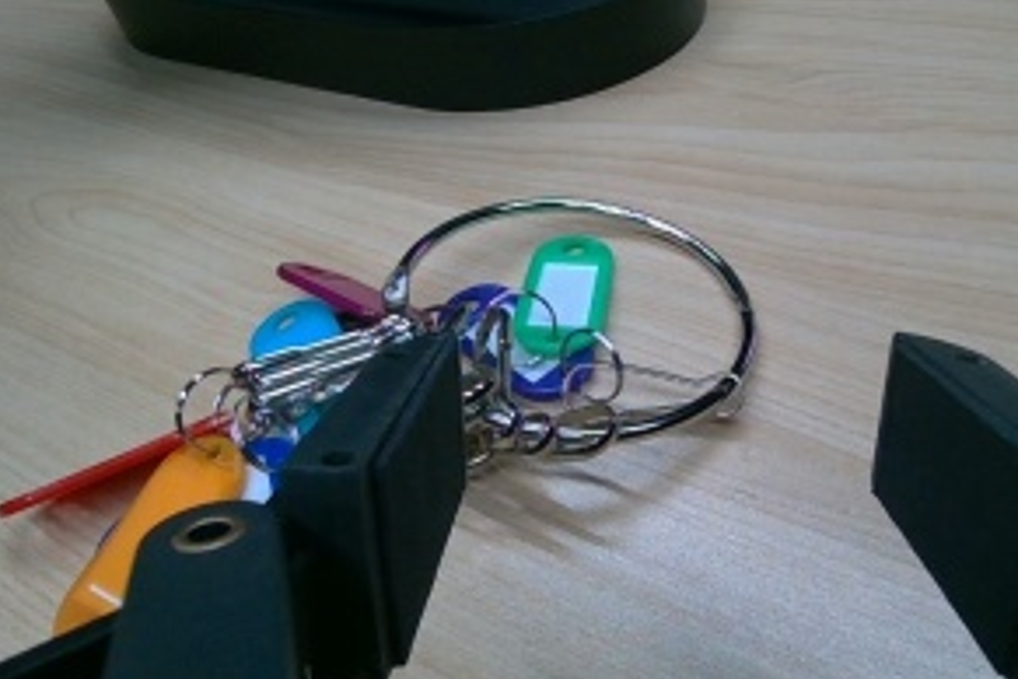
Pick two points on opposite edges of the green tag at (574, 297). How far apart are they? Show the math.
Physical size ≈ 2.1 cm
Edge pixels: (525, 291), (608, 301)
Apparent size = √((608 − 525)² + (301 − 291)²) = 84 px
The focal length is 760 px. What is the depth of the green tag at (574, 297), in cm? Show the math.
Distance = focal length × physical size / apparent size = 760 × 2.1 / 84 = 19.0 cm
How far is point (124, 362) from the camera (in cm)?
19.5
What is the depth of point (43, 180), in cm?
26.6
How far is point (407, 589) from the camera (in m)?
0.075
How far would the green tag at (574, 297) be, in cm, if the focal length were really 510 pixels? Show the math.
Distance = focal length × physical size / apparent size = 510 × 2.1 / 84 = 12.8 cm
